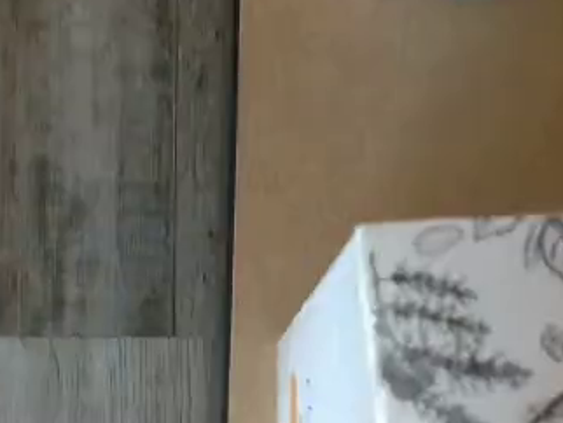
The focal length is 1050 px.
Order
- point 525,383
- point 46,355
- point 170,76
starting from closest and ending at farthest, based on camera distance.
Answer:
point 525,383, point 46,355, point 170,76

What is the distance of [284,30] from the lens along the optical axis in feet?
1.029

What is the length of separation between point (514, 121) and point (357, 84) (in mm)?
48

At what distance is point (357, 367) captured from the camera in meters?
0.125

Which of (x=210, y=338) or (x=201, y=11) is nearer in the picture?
(x=210, y=338)

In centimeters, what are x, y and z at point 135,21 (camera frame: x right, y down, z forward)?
(-5.2, -6.8, 38.8)

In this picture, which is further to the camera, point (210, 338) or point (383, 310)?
point (210, 338)

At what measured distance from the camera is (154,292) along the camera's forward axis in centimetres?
36.8

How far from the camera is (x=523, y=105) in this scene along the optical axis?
0.313 meters

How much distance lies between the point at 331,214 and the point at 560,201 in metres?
0.068

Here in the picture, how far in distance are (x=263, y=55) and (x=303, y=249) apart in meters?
0.058

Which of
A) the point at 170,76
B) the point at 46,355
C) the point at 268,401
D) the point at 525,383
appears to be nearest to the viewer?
the point at 525,383

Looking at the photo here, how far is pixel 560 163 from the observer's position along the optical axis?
31.0 centimetres

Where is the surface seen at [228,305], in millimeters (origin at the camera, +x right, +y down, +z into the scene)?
(-19, 33, 368)

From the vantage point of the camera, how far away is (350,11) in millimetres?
316

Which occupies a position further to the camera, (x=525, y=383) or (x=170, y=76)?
(x=170, y=76)

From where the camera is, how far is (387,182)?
1.004 ft

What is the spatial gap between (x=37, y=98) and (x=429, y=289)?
0.286 metres

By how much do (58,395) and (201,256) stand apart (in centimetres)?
6.8

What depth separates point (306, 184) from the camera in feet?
1.000

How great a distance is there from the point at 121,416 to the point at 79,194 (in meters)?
0.078

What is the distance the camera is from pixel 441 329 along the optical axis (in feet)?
0.374

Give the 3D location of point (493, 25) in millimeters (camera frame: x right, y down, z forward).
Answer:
(64, -56, 317)
